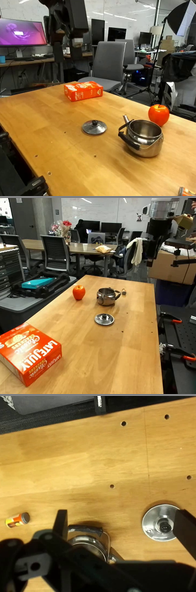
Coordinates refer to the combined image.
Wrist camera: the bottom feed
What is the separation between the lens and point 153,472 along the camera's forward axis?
1.410 ft

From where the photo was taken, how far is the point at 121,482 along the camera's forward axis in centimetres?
44.5

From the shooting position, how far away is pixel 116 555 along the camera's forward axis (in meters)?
0.46

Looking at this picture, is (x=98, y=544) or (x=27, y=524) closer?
(x=98, y=544)

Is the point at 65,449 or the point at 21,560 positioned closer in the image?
the point at 21,560

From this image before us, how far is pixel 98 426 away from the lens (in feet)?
1.34

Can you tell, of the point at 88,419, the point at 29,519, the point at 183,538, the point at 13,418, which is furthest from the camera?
the point at 13,418

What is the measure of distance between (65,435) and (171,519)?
0.978ft

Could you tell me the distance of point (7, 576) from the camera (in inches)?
3.20

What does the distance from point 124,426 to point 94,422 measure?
60mm

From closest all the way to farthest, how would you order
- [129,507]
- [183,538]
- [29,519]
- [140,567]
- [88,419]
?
1. [140,567]
2. [183,538]
3. [88,419]
4. [129,507]
5. [29,519]

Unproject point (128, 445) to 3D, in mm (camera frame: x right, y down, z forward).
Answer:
(62, -99, 416)

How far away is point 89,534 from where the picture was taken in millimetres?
442

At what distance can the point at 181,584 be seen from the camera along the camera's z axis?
0.276ft

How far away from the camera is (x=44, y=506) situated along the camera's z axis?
0.48 metres

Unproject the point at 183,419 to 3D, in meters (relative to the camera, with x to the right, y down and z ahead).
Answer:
(0.162, -0.141, 0.389)

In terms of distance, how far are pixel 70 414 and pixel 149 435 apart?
0.90 meters

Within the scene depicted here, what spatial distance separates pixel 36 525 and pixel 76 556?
448 mm

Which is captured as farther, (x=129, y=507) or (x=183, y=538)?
(x=129, y=507)

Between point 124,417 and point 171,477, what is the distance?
0.518 feet

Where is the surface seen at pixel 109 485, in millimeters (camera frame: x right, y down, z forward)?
(25, -19, 450)

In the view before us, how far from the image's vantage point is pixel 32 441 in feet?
1.42

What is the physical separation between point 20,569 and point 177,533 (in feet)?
0.39
